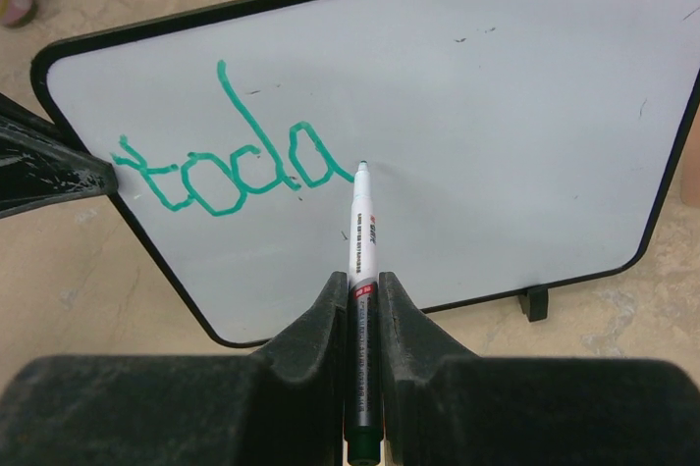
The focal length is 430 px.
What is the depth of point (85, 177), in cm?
19.2
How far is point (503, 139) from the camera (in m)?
0.214
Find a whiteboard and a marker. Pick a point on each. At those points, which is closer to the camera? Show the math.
Whiteboard: pixel (504, 100), depth: about 20.0 cm
Marker: pixel (362, 399), depth: about 10.0 cm
Comparison: 10.0 < 20.0
Closer to the camera: marker
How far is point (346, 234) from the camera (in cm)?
24.4
